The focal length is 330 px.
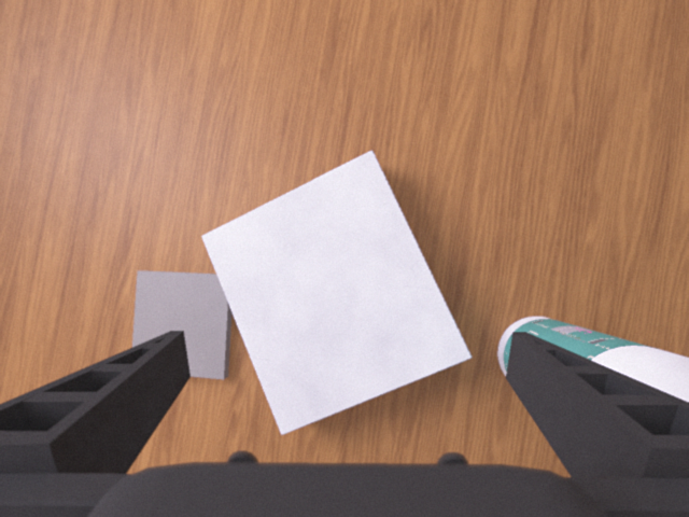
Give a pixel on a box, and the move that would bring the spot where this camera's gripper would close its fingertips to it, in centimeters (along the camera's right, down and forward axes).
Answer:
(333, 295), offset (-1.1, 0.0, 17.3)

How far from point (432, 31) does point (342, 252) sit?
238 mm

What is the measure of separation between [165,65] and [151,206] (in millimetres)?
159

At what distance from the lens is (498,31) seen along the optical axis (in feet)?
1.02

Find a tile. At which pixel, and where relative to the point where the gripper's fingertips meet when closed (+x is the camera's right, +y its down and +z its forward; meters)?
(188, 312), offset (-0.161, 0.024, 0.226)

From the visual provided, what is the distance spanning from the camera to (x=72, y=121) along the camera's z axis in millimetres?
379

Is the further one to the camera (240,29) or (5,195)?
(5,195)

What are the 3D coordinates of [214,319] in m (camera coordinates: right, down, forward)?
(-0.132, 0.062, 0.330)

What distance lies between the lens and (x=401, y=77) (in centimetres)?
32.3

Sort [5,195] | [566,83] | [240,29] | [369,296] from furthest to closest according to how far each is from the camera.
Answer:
[5,195] → [240,29] → [566,83] → [369,296]

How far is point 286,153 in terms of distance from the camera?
1.107ft

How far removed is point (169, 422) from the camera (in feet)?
1.12

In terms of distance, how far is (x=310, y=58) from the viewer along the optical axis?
0.34 meters

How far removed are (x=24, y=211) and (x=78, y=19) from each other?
23.5cm

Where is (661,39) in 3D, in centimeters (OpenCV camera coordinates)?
(28.2, -19.5, 28.9)

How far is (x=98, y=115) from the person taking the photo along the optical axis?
37.4 centimetres

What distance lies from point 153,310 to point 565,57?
1.549 ft

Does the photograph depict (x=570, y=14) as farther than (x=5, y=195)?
No

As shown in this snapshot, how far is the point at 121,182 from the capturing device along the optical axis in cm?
36.6
